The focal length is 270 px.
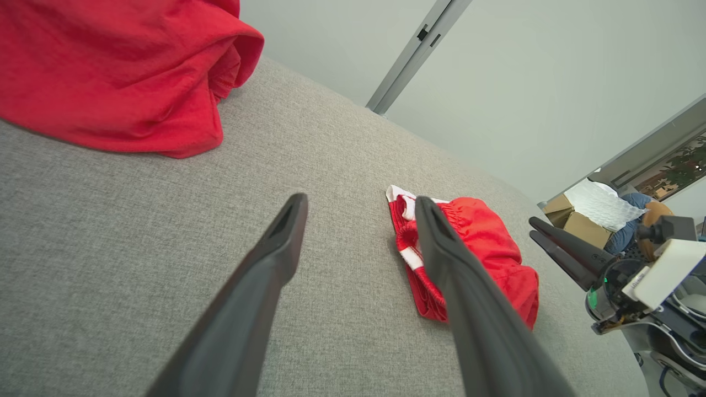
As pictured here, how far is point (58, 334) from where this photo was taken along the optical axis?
110 millimetres

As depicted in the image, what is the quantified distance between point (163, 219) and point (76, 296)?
5.5 centimetres

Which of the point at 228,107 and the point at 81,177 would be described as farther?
the point at 228,107

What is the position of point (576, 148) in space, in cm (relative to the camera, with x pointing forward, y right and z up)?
(87.2, 74.8, 14.3)

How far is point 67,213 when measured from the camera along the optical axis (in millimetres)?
135

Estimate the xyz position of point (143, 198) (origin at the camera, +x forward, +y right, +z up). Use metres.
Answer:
(0.161, -0.127, -0.005)

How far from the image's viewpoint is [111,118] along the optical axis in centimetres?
15.8

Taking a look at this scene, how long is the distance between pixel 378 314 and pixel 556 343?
9.92 inches

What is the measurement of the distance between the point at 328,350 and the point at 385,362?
45 millimetres

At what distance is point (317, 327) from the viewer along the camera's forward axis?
17.3cm

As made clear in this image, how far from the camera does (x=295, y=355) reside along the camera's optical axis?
15.8 centimetres

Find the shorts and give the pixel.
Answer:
[485,242]

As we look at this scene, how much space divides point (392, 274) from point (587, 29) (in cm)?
79.9

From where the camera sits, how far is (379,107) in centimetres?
76.3

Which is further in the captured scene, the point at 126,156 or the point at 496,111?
the point at 496,111

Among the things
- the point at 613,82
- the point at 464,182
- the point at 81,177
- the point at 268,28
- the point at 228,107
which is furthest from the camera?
the point at 613,82

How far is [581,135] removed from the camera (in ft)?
2.739

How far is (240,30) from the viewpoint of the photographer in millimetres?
199
